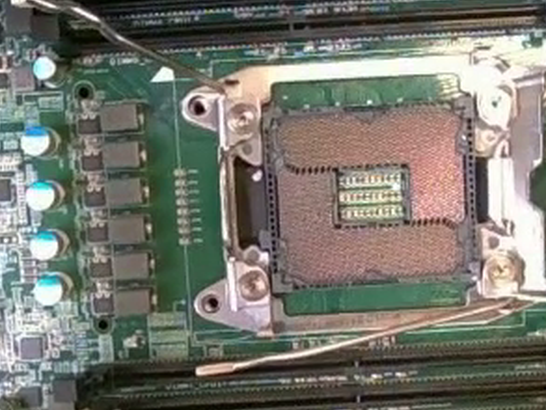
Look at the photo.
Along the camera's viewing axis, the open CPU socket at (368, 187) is 8 in out.
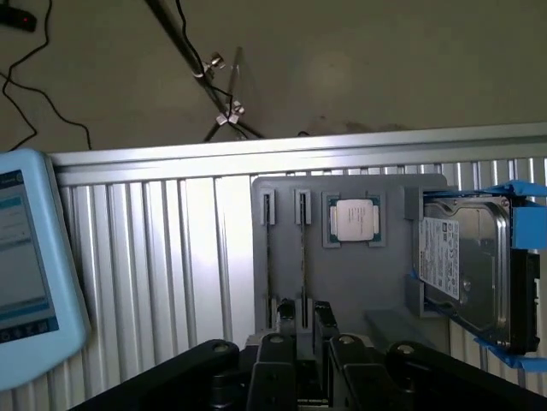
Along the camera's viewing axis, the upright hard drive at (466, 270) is 10 in out.
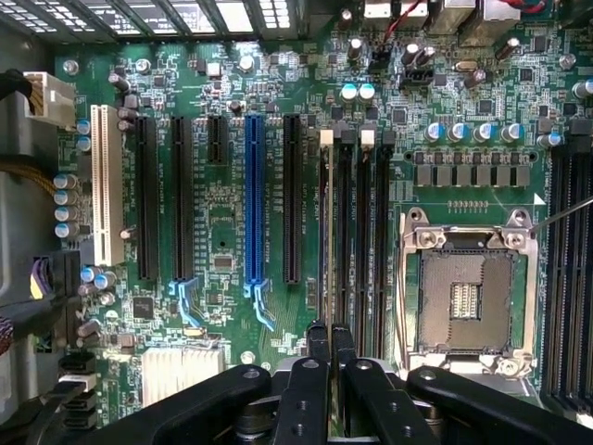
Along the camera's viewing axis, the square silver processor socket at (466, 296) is 8 in out.
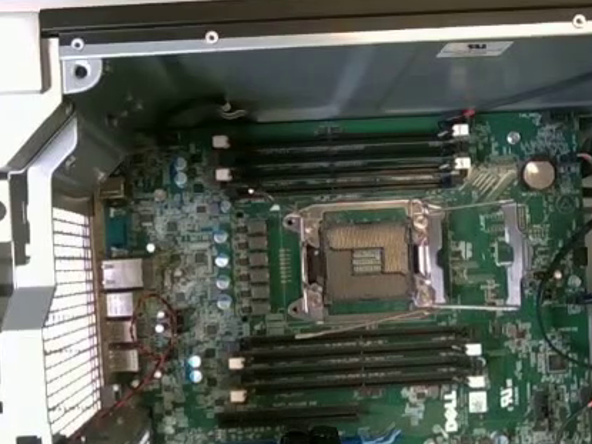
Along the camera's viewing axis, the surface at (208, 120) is 14 in out.
